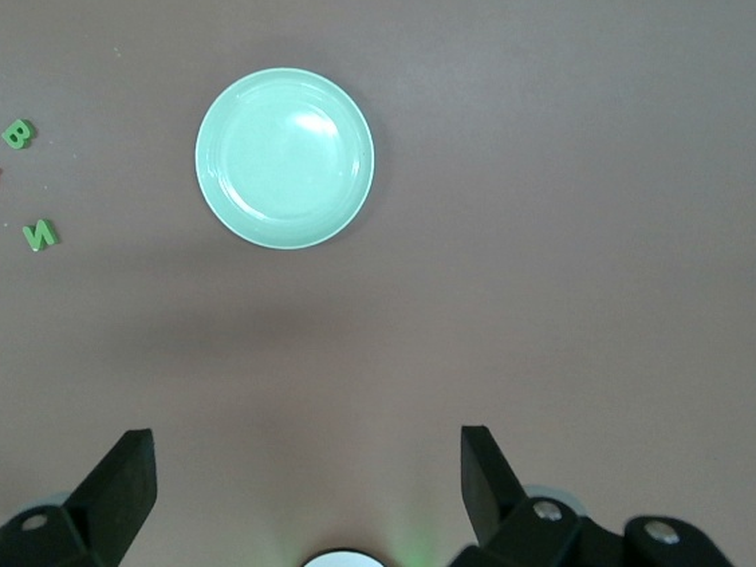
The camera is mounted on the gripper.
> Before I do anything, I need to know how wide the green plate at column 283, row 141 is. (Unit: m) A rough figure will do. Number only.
0.20
